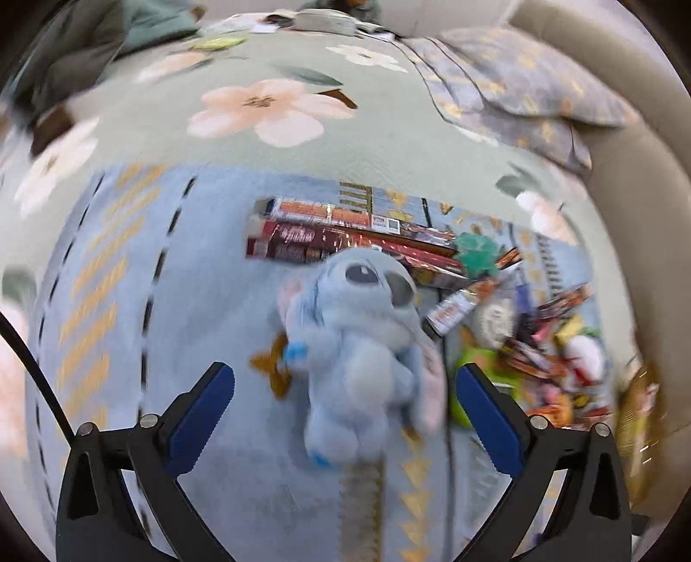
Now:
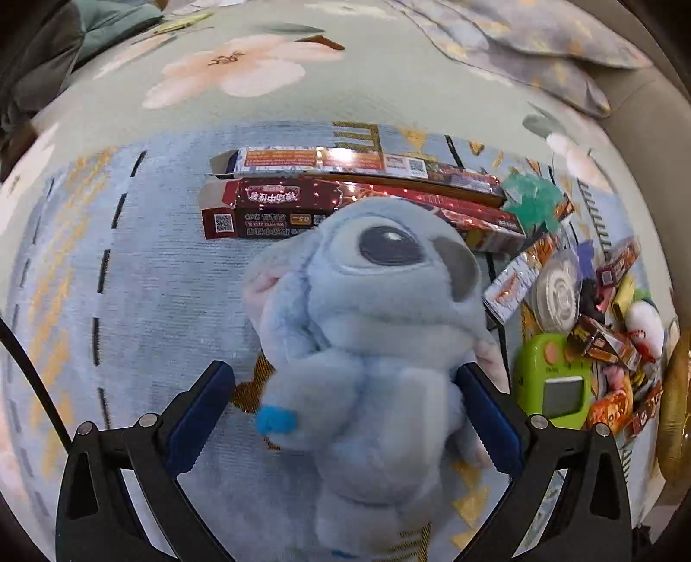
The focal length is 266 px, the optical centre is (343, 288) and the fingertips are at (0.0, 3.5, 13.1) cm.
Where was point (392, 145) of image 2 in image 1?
[380, 205]
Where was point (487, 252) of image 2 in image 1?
[438, 287]
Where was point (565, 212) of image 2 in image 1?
[510, 262]
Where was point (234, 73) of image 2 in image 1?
[266, 120]
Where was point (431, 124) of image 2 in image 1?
[413, 187]
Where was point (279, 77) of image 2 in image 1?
[302, 132]
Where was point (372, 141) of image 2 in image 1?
[366, 200]
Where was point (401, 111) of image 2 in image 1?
[393, 175]
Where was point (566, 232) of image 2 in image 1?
[512, 277]
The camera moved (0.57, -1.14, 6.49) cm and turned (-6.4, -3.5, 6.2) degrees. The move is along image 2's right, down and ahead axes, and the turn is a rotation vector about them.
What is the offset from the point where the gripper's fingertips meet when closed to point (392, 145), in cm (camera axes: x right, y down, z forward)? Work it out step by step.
Same point in image 1: (380, 205)
Lens distortion: too large to triangulate
Estimated depth ≈ 15.4 cm
Right of the camera ≈ 3.2 cm
Down from the camera ≈ -9.3 cm
From the fingertips = (right, down, depth) - fingertips = (3.2, -9.3, 15.4) - (0.0, 3.5, 13.1) = (3.2, -12.8, 2.3) cm
Between the fingers? no
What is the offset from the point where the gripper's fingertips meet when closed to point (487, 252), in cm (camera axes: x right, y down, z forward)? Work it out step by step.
Same point in image 1: (438, 287)
Lens distortion: too large to triangulate
Estimated depth ≈ 13.8 cm
Right of the camera ≈ 8.4 cm
Down from the camera ≈ -2.1 cm
From the fingertips = (right, down, depth) - fingertips = (8.4, -2.1, 13.8) - (0.0, 3.5, 13.1) = (8.4, -5.6, 0.7) cm
Between the fingers? no
